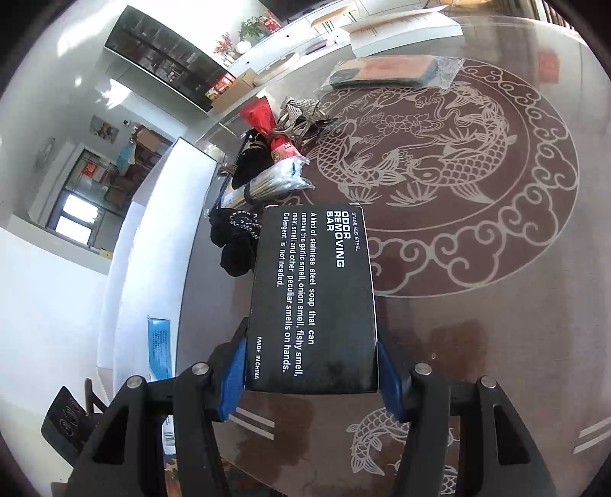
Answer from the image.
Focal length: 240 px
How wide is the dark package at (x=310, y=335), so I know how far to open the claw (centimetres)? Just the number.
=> 6.1
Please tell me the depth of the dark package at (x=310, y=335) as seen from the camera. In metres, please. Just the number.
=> 0.105
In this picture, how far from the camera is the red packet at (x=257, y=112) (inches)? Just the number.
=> 10.3
